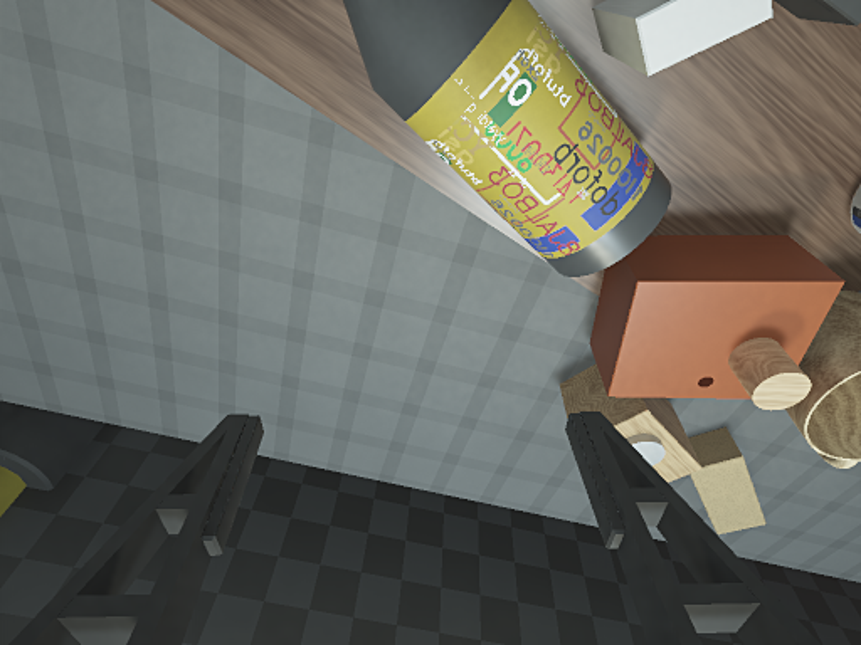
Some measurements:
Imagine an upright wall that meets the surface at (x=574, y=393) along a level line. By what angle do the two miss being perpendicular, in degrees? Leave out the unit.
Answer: 90
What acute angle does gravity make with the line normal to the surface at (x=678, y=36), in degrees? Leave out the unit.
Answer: 0
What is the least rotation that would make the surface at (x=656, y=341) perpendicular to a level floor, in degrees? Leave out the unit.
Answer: 90
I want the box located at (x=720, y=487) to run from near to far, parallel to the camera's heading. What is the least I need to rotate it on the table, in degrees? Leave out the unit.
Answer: 36
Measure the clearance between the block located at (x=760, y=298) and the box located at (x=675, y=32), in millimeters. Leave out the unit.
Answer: 95
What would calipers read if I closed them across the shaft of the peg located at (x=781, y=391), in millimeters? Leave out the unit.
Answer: 26
